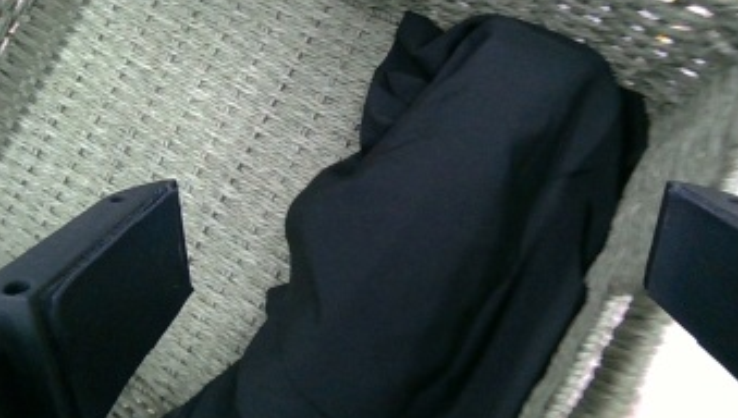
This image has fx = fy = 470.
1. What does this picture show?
A crumpled piece of black fabric lies on a greyish woven surface with raised woven sides, between the two dark jaws of a gripper.
2. camera to the spot at (397, 179) distance pls
(Unit: centimetres)
19.0
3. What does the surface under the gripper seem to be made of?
It seems to be made of woven strands, like wicker or synthetic rattan.
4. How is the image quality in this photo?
The photo is somewhat soft and grainy, with a bright, washed-out patch near the lower right.
5. Depth estimate for the spot at (584, 273), please. (Unit: centimetres)
19.9
6. Can you tell if the basket located at (192, 75) is closer to the camera than the garment located at (445, 262)? Yes or no?
no
7. Tell me the distance between the garment located at (445, 262) and the spot at (584, 273). (Unit: centimetres)
6.6
